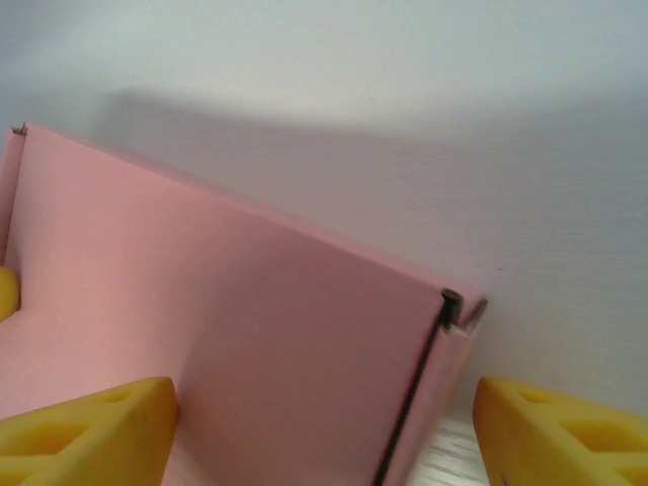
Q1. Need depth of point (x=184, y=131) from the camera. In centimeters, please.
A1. I'd say 14.5 centimeters.

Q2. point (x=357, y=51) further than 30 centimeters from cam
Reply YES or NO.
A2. NO

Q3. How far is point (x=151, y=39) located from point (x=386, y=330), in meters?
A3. My estimate is 0.150 meters.

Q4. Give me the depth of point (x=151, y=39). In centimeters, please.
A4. The camera is 15.4 centimeters from point (x=151, y=39).

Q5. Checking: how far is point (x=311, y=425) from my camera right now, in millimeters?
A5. Around 79 millimeters.

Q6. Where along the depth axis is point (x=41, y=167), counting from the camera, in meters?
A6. I'd estimate 0.131 meters.

